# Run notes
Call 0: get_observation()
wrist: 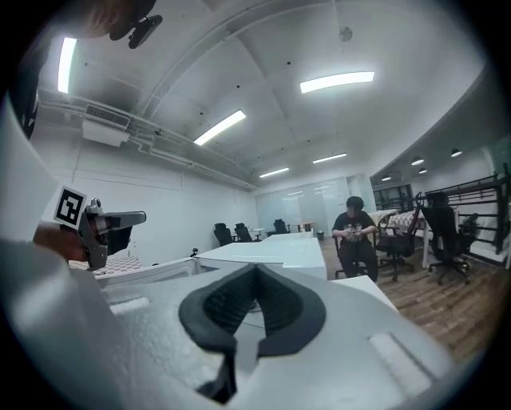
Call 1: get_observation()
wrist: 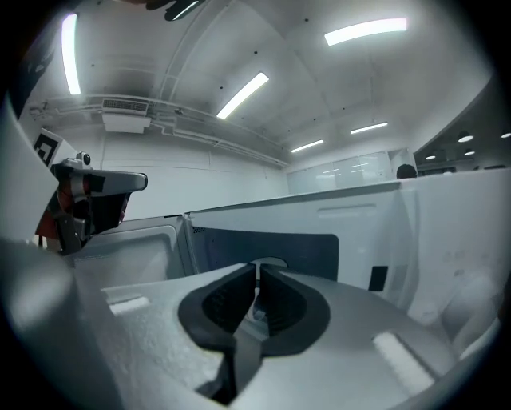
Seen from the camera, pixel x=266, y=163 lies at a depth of 5.4 m.
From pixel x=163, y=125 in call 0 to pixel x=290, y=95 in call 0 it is 3.4 m.
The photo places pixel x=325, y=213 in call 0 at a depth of 4.9 m.
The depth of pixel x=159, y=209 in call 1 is 2.4 m.
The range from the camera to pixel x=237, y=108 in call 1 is 3.0 m.
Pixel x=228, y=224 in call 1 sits 0.2 m from the camera.
